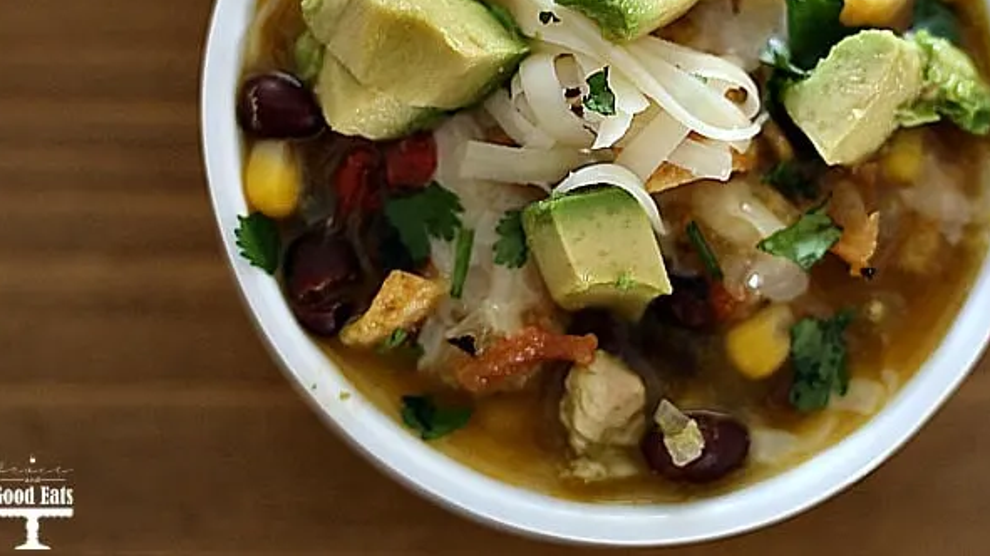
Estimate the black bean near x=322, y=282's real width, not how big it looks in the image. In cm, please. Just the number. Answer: 1
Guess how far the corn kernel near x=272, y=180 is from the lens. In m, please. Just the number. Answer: 0.33
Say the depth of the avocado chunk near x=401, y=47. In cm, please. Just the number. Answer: 31
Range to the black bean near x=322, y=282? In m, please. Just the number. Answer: 0.33
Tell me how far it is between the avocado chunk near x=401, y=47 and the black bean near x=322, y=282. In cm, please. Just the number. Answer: 4
